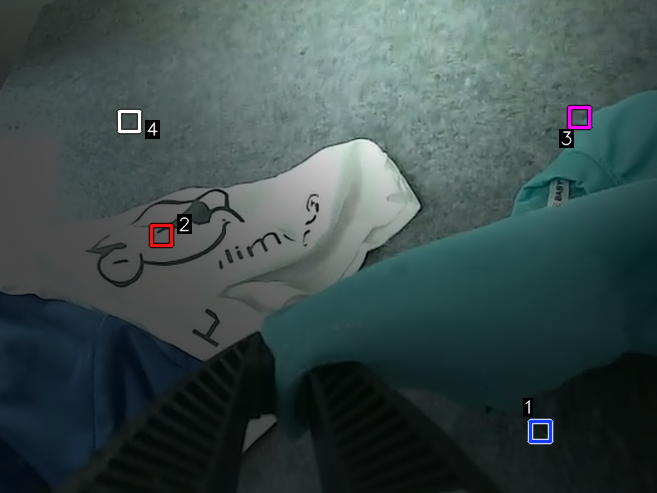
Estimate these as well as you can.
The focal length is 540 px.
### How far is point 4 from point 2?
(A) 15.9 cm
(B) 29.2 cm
A

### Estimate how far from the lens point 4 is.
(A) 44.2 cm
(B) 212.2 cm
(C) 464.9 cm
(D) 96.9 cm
A

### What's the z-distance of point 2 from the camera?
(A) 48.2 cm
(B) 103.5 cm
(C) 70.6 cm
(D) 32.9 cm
D

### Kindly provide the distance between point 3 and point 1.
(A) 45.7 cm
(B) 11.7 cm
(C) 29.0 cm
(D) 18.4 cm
D

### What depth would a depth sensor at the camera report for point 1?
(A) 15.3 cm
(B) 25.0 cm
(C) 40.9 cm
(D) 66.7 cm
B

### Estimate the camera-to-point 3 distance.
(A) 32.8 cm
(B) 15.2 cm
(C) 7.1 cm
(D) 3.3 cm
A

